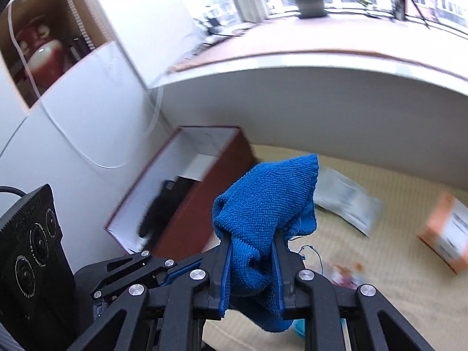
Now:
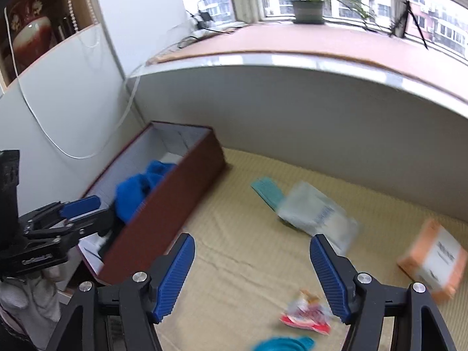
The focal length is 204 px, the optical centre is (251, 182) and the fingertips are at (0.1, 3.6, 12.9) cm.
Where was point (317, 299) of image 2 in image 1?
[349, 271]
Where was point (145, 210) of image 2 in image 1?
[184, 211]
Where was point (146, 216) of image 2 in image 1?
[186, 217]
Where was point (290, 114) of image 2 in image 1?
[309, 108]
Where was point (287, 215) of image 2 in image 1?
[316, 198]
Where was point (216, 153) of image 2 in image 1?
[245, 151]
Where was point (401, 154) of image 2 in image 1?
[412, 134]
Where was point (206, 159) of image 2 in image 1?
[236, 157]
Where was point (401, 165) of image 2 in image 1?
[413, 144]
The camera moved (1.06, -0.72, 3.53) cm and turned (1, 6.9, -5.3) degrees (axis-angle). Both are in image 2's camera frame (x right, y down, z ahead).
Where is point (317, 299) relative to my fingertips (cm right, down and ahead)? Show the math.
Same point in image 1: (349, 271)
Lens distortion: too large to triangulate
Depth ~ 20.6 cm
Right of the camera ~ 8.0 cm
Down from the camera ~ 14.0 cm
Offset = (right, down, depth) - fingertips = (8.0, 14.0, 20.6) - (0.1, 3.6, 12.9) = (7.9, 10.4, 7.7) cm
If I closed now, would that point be between the fingertips? no
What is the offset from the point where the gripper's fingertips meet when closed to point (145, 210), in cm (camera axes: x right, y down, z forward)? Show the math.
Same point in image 1: (184, 211)
Lens distortion: too large to triangulate
Depth ~ 24.9 cm
Right of the camera ~ -14.4 cm
Down from the camera ~ 3.7 cm
Offset = (right, down, depth) - fingertips = (-14.4, 3.7, 24.9) - (0.1, 3.6, 12.9) = (-14.5, 0.1, 12.0) cm
If I closed now, would that point be between the fingertips? no
